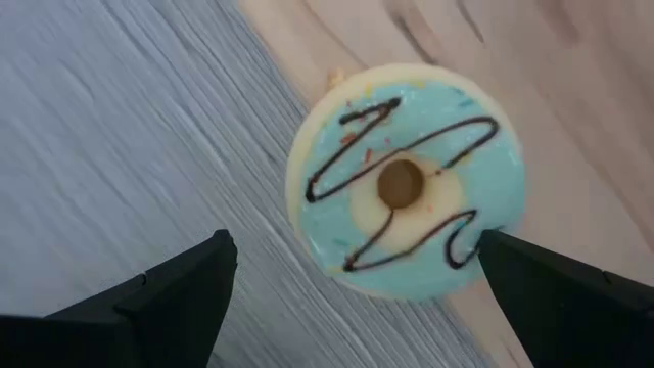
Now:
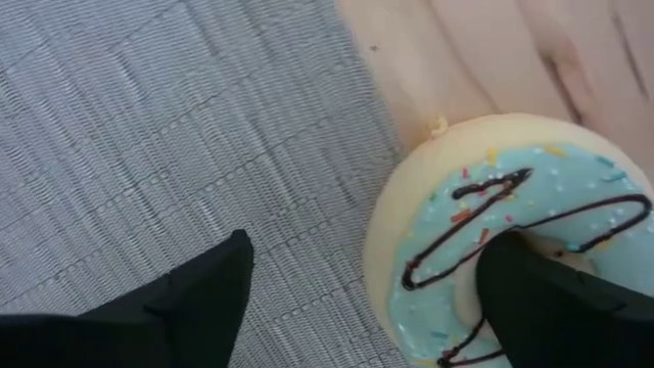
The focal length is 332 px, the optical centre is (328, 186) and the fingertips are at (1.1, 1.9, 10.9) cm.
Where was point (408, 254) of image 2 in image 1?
[309, 171]
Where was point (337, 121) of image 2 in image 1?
[250, 96]
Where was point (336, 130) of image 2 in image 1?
[251, 103]
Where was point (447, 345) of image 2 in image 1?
[348, 251]
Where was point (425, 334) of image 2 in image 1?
[329, 242]
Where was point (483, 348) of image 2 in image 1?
[381, 253]
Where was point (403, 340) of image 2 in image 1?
[314, 250]
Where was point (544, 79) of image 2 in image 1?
[400, 39]
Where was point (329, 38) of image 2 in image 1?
[228, 23]
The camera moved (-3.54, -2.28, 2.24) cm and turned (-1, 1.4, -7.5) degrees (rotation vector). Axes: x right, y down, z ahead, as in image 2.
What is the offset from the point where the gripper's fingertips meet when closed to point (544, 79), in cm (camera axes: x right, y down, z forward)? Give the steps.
Same point in image 1: (400, 39)
Lens distortion: small
Without the rotation = (400, 39) rotated by (1, -1.4, 7.5) degrees = (411, 43)
Parallax in x = 411 - 544 = -133 px
Pixels from centre = 411 - 328 = 83 px
Depth = (focal length * move right - pixels from centre * move ahead) / parallax = (332 * (-3.54) - 83 * 2.24) / (-133) = (-1175.28 - 185.92) / (-133) = -1361.2 / (-133) = 10.2 cm
Right of the camera = (x - centre x) * depth / focal length = (544 - 328) * 10.2 / 332 = 6.6 cm
Down from the camera = (y - centre y) * depth / focal length = (79 - 186) * 10.2 / 332 = -3.3 cm
Offset = (right, down, depth) - fingertips = (6.6, -3.3, 10.2) - (1.1, 1.9, 10.9) = (5.5, -5.2, -0.7) cm
Would the fingertips close on that exact spot? no
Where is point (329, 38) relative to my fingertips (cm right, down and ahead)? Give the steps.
Same point in image 1: (228, 23)
Lens distortion: small
Without the rotation = (228, 23) rotated by (1, -1.4, 7.5) degrees = (241, 2)
Parallax in x = 241 - 329 = -88 px
Pixels from centre = 241 - 328 = -87 px
Depth = (focal length * move right - pixels from centre * move ahead) / parallax = (332 * (-3.54) - (-87) * 2.24) / (-88) = (-1175.28 - (-194.88)) / (-88) = -980.4 / (-88) = 11.1 cm
Right of the camera = (x - centre x) * depth / focal length = (329 - 328) * 11.1 / 332 = 0.0 cm
Down from the camera = (y - centre y) * depth / focal length = (38 - 186) * 11.1 / 332 = -4.9 cm
Offset = (right, down, depth) - fingertips = (0.0, -4.9, 11.1) - (1.1, 1.9, 10.9) = (-1.1, -6.8, 0.2) cm
Would the fingertips close on that exact spot? no
